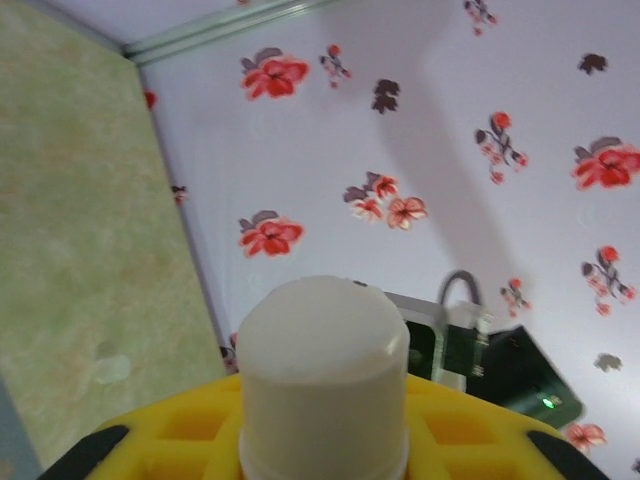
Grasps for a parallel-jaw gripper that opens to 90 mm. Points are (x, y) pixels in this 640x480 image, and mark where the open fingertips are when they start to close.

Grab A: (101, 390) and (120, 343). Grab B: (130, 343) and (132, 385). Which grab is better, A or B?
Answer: A

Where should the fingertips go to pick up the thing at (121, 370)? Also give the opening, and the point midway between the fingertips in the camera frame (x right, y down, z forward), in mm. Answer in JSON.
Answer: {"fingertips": [[110, 346], [115, 390]], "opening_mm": 47, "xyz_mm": [-226, 141, 426]}

